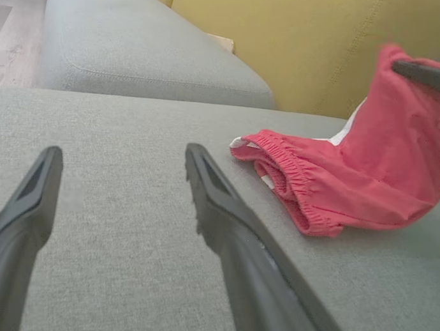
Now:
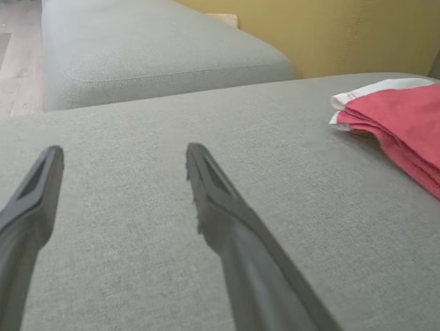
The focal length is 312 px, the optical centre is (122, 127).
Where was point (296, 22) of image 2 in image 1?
[286, 59]
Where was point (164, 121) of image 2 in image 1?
[152, 119]
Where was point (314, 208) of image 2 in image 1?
[267, 216]
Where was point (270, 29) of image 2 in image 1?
[260, 61]
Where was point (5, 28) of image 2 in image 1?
[7, 1]
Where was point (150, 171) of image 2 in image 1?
[134, 158]
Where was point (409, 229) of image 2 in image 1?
[341, 247]
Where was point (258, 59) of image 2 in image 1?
[245, 84]
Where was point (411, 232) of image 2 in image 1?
[342, 250]
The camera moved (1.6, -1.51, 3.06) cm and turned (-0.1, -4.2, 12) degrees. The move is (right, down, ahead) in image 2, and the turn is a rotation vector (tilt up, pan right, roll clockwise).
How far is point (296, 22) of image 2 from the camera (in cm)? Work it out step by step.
In image 1: (286, 59)
Lens distortion: small
Corrected for the turn = (286, 59) rotated by (0.1, 4.2, -12) degrees = (297, 19)
Parallax in y = 19 - 22 = -3 px, too small to triangulate
Estimated depth: about 76.1 cm
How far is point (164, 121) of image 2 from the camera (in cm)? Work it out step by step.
In image 1: (152, 119)
Lens distortion: small
Corrected for the turn = (152, 119) rotated by (0.1, 4.2, -12) degrees = (173, 110)
Parallax in y = 110 - 121 = -11 px
Pixels from centre = 110 - 127 = -17 px
Depth = (focal length * move down - pixels from centre * move ahead) / parallax = (312 * (-1.51) - (-17) * 3.06) / (-11) = (-471.12 - (-52.02)) / (-11) = -419.1 / (-11) = 38.1 cm
